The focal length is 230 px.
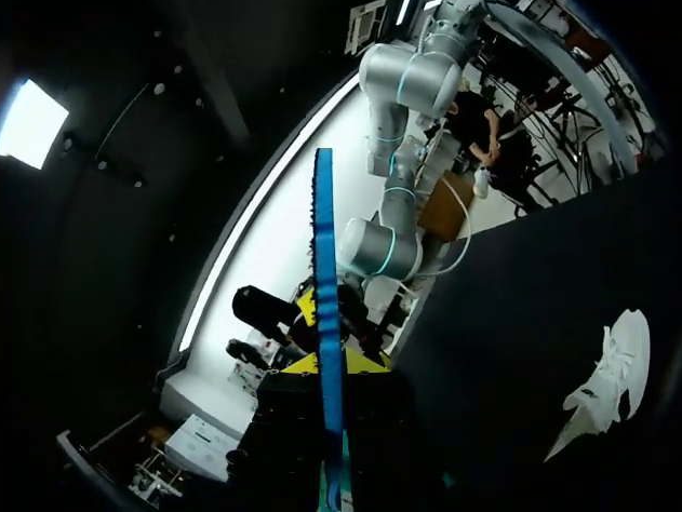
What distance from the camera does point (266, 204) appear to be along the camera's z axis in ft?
10.78

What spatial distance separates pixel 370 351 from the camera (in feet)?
0.92

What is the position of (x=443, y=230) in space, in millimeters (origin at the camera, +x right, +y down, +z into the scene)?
(1267, -318, 2612)

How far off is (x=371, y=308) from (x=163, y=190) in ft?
10.40

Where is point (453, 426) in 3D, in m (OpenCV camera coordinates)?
(0.257, 0.382, 0.362)

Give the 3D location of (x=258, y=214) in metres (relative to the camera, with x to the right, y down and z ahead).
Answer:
(-1.240, -0.634, 3.265)

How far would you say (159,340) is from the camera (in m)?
2.60

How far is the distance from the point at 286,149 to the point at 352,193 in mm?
1189

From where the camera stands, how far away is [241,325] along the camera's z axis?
10.055ft

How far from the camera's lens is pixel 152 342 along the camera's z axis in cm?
256.8

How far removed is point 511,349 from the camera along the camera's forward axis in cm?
35.0

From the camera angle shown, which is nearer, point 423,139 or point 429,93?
point 429,93

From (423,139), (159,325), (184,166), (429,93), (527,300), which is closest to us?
(429,93)

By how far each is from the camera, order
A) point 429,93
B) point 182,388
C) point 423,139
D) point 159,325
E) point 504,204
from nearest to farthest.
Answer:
point 429,93
point 504,204
point 182,388
point 159,325
point 423,139

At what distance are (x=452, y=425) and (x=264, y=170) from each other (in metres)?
3.31

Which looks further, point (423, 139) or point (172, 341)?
point (423, 139)

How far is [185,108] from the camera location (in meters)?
1.55

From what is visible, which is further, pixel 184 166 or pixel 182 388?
pixel 182 388

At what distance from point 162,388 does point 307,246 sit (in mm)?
3263

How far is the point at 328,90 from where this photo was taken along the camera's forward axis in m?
3.18

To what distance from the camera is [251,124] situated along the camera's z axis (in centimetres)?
285.0

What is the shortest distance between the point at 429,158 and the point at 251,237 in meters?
2.87

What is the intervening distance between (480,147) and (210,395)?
4562 millimetres
